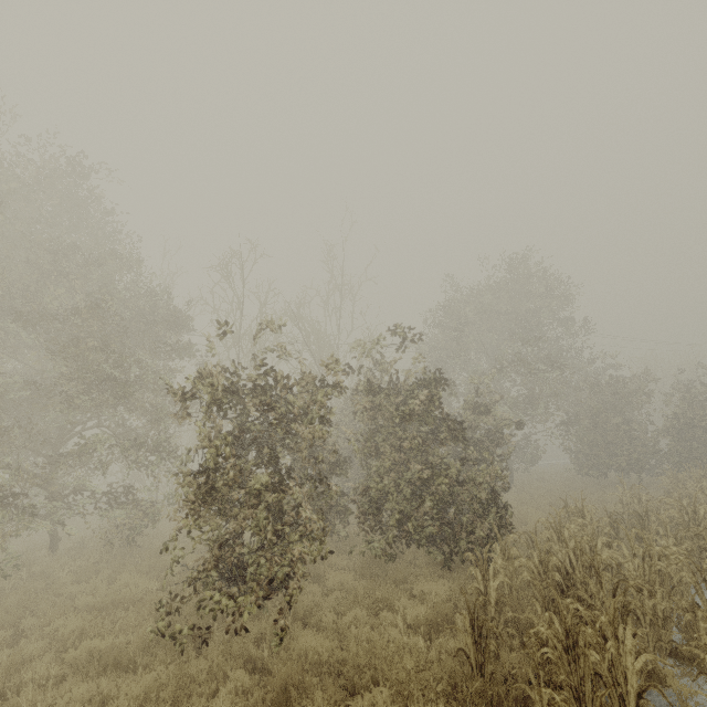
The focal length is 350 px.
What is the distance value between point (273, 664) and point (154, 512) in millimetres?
9117

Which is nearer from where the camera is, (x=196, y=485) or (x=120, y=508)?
(x=196, y=485)

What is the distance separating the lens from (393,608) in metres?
7.21

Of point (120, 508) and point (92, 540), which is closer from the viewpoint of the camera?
point (120, 508)

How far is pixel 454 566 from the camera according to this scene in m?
9.19

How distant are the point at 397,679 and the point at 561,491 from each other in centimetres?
1761

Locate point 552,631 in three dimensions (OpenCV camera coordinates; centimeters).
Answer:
(233, 325, 413)

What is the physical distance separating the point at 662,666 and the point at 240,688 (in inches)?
257

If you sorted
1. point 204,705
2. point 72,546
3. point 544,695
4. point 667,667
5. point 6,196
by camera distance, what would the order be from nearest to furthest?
point 544,695 < point 204,705 < point 667,667 < point 6,196 < point 72,546

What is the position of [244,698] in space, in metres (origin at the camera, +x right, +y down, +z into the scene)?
(-1.59, 5.03, 5.15)

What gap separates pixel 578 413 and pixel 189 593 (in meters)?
22.0

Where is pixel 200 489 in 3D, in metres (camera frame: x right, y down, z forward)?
(-2.48, 2.21, 5.72)

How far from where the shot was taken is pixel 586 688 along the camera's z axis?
3.95 metres

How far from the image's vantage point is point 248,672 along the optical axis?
5438mm

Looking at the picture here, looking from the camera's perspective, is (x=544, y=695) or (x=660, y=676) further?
(x=660, y=676)

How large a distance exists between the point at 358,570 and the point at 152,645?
190 inches

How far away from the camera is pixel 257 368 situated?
244 inches

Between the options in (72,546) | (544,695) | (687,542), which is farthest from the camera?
(72,546)

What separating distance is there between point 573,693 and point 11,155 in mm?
21125

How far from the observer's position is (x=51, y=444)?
12.9 meters

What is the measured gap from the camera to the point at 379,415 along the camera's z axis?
33.2ft

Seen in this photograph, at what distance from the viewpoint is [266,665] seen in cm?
575

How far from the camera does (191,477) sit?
228 inches
